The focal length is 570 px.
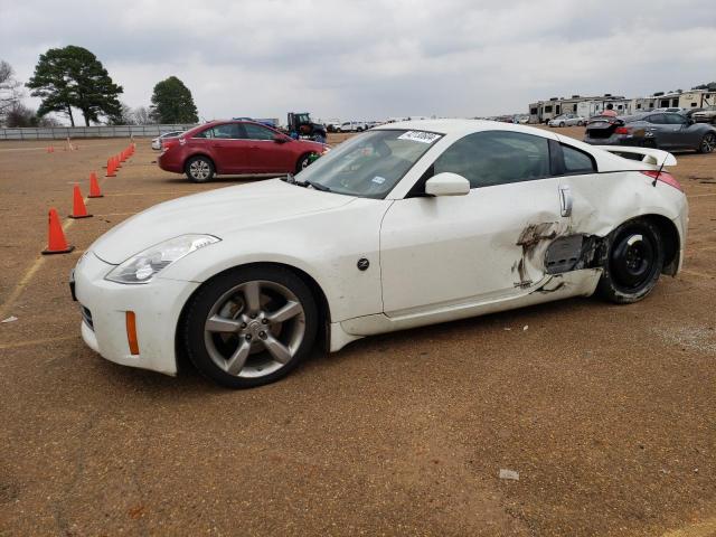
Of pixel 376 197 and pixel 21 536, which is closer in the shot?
pixel 21 536

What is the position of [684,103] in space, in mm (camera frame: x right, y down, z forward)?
(31424, -15901, 54750)

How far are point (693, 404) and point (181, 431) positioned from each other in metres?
2.62

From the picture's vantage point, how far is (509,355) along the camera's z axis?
3.58m

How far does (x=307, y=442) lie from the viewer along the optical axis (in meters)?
2.69

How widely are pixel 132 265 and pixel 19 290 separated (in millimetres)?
2782

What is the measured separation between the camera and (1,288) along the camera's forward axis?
5184 mm

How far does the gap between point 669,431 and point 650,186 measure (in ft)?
7.31

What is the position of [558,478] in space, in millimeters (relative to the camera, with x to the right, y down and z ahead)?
(850, 888, 2404)

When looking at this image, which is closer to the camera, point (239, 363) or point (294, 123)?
point (239, 363)

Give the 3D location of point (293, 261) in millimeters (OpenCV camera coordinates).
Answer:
(-354, -40, 3131)

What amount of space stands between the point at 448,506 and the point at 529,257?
79.6 inches

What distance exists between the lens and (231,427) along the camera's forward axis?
2818mm

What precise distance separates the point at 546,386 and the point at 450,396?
1.83 ft

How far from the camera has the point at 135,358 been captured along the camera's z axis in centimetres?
300

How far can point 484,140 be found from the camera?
151 inches

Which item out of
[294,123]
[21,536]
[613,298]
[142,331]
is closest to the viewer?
[21,536]

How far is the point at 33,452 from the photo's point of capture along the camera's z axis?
2631 millimetres

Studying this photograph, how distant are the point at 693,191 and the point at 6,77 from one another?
89.2 m

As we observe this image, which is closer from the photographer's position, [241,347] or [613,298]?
[241,347]

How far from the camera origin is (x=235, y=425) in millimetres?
2836

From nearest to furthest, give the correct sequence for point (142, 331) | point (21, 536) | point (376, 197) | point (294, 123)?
point (21, 536) → point (142, 331) → point (376, 197) → point (294, 123)

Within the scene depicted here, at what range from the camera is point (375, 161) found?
3.86 m
